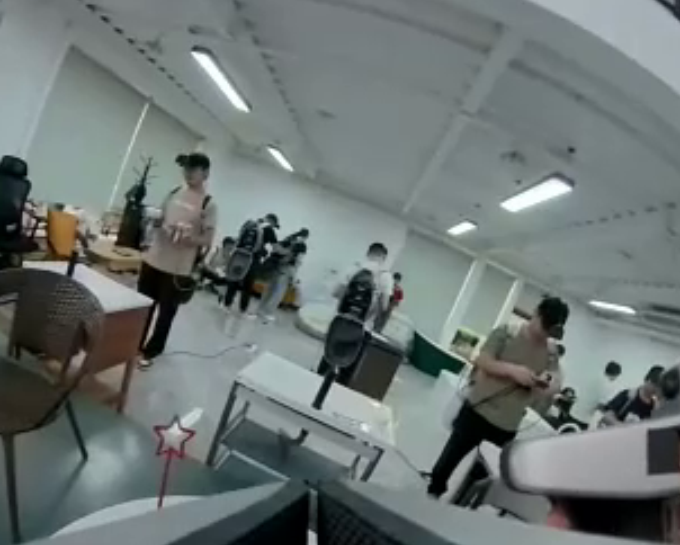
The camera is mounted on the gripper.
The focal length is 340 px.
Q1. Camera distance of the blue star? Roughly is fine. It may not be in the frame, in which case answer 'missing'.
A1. missing

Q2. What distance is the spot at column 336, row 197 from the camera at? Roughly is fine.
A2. The camera is separated from the spot at column 336, row 197 by 5.2 m.

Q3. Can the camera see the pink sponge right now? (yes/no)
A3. no

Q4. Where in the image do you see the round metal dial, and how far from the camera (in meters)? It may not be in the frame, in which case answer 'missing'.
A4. missing

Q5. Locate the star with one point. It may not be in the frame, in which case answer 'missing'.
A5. column 174, row 440

